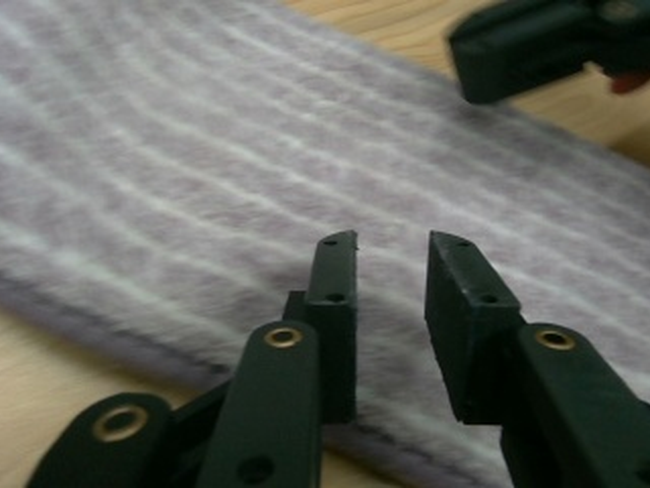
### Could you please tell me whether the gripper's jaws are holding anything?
No, there is nothing between the jaws.

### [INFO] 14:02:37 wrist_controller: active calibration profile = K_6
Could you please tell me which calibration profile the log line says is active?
K_6

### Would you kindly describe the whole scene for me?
A dark gripper with two open jaws reaches over a greyish-purple striped cloth. The cloth lies on a light wood surface, and another dark mechanical part is visible at the upper right. A small reddish bit shows beside that part at the right edge.

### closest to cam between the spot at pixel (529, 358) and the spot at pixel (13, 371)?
The spot at pixel (529, 358).

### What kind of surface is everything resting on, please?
It looks like a light wooden surface with visible grain.

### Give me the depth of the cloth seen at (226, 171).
13.8 cm.

